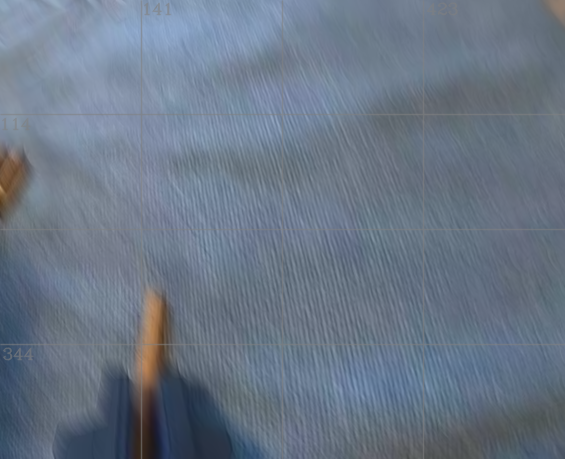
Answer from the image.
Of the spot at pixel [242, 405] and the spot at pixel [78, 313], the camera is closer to the spot at pixel [242, 405].
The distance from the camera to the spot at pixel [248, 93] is 172 mm.
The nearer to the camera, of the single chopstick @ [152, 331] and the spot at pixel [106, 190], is the single chopstick @ [152, 331].
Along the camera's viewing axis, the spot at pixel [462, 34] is 169 mm out.
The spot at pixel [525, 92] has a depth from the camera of 151 mm.
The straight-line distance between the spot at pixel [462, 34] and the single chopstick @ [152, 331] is 157 mm.
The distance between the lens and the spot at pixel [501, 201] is 134 mm.
